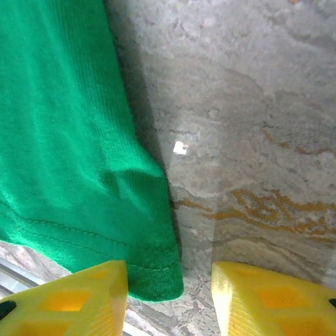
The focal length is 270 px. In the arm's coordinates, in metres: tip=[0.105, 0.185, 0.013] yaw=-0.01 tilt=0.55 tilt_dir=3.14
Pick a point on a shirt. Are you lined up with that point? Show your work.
Shirt: at (41, 141)
Going straight down, the gripper lands at: (172, 270)
Offset right in the picture ≈ -0.047 m
Offset up in the picture ≈ 0.042 m
Picture right, in the arm's axes = (cos(yaw), sin(yaw)) = (cos(-0.01), sin(-0.01)) = (1.000, -0.010)
Picture up, in the arm's axes = (-sin(yaw), cos(yaw)) = (0.010, 1.000)
Move = offset right × picture right + offset up × picture up = -0.047 × (1.000, -0.010) + 0.042 × (0.010, 1.000) = (-0.047, 0.042) m
New position = tip + move = (0.105, 0.185) + (-0.047, 0.042) = (0.058, 0.227) m
Distance to move = √((-0.047)² + 0.042²) = 0.063 m
Lined up (within 0.02 m)? 0.063 ≥ 0.02, so no
